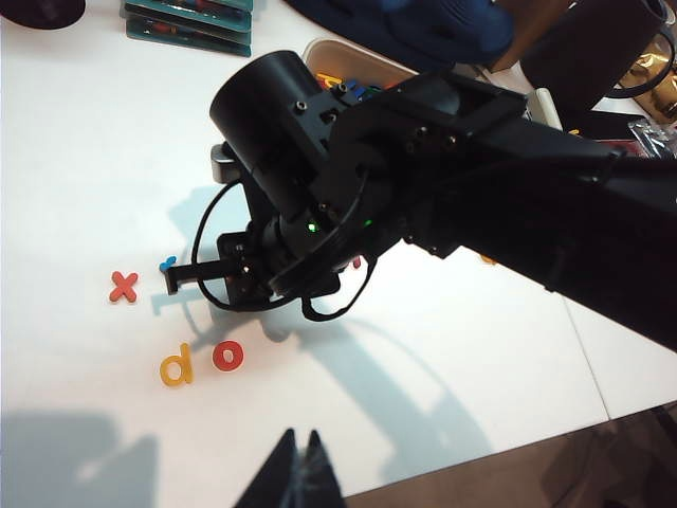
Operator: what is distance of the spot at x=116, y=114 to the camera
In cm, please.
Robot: 45.5 centimetres.
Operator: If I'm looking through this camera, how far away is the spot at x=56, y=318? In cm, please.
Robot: 36.5 centimetres.
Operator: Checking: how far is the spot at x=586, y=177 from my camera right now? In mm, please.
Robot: 162 millimetres.
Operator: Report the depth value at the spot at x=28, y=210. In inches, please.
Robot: 15.3 inches.
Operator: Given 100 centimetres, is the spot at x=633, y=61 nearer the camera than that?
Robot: Yes.
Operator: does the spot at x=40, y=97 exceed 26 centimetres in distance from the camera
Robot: Yes.
